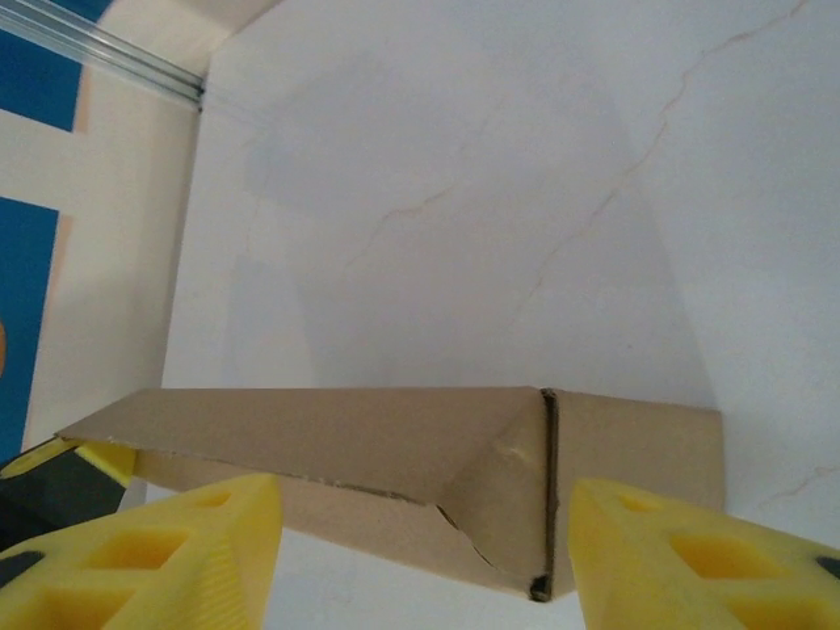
**How far does the hand have to reach forward to get level with the cardboard at pixel (448,482)? Round it.**
Approximately 0.01 meters.

